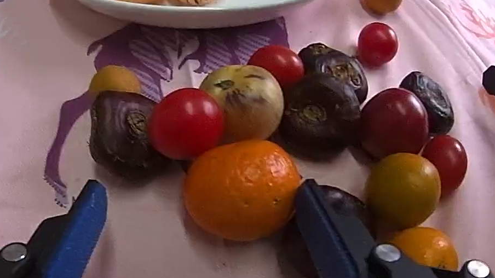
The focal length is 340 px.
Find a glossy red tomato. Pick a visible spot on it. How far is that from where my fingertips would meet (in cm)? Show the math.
Where the fingertips would meet: pixel (199, 189), depth ~ 13.1 cm
Glossy red tomato: pixel (184, 125), depth ~ 13.0 cm
Forward = object depth - fingertip depth = 13.0 - 13.1 = -0.1 cm
Right of the fingertips ~ -0.6 cm
Down from the fingertips ~ -2.6 cm
Total distance = sqrt(forward**2 + right**2 + down**2) = sqrt((-0.1)**2 + (-0.6)**2 + (-2.6)**2) = 2.7 cm
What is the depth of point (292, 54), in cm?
17.4
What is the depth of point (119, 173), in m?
0.146
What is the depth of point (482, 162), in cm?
15.1
